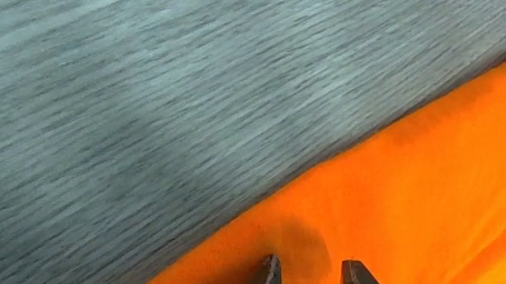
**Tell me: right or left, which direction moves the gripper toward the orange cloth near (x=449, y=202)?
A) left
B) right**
B

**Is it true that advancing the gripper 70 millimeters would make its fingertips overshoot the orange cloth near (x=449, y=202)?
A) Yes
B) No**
A

